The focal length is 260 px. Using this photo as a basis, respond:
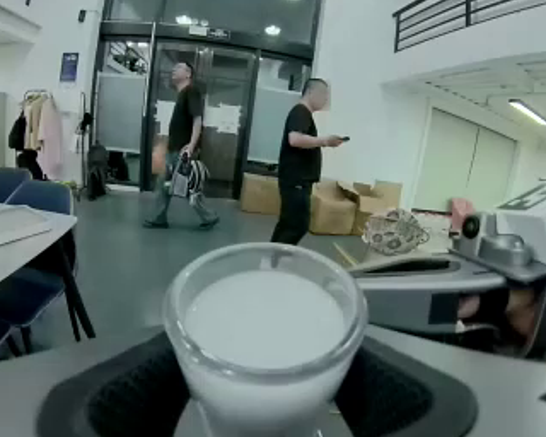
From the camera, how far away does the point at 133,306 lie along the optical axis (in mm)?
1628

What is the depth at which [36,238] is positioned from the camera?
631mm

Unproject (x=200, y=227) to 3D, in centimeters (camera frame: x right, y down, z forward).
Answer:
(-88.9, 12.1, 308.2)

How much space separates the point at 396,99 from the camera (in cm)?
401.7

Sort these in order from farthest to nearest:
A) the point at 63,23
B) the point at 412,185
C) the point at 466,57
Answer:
the point at 412,185 → the point at 63,23 → the point at 466,57

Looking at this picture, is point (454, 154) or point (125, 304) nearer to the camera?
point (125, 304)

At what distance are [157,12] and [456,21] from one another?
4399 millimetres

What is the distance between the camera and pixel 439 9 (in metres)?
2.69

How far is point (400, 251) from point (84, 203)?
378.4cm

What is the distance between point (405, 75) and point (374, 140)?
119.0 centimetres

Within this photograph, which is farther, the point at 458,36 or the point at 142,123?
the point at 142,123

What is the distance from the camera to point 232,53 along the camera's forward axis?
3585mm

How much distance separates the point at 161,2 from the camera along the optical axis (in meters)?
3.07

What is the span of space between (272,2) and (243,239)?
3.85m

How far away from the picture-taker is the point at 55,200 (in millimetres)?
911

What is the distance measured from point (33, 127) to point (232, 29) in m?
3.33

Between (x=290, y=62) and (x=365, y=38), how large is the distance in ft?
4.37

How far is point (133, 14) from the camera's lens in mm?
3049

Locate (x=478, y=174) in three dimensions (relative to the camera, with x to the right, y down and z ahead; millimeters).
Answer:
(4825, -941, 5104)

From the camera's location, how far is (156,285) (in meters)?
1.90

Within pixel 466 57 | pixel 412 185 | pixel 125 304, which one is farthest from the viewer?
pixel 412 185

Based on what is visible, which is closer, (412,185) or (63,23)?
(63,23)

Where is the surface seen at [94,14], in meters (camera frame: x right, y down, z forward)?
(-2.654, -3.027, 2.657)
